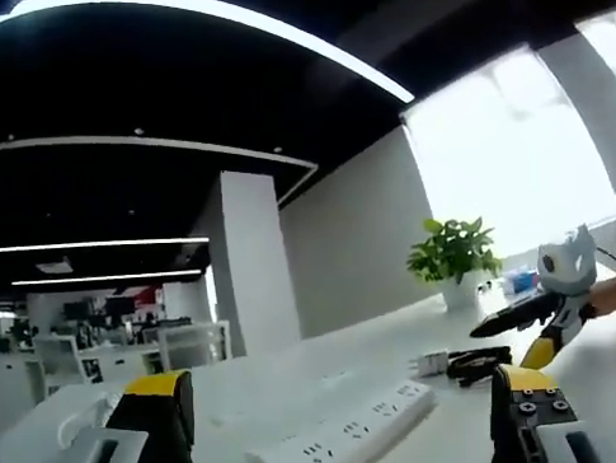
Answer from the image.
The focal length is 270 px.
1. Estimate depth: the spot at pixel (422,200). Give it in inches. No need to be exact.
Looks like 93 inches.
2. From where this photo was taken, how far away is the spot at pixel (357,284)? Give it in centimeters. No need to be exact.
The depth is 293 centimeters.
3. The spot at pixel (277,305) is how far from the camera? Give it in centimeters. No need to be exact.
The camera is 311 centimeters from the spot at pixel (277,305).
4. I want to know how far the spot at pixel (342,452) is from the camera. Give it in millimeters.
It's roughly 155 millimeters from the lens.
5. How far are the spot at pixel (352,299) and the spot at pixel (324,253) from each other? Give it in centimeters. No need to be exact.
72 centimeters
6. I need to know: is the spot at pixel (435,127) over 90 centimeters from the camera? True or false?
true
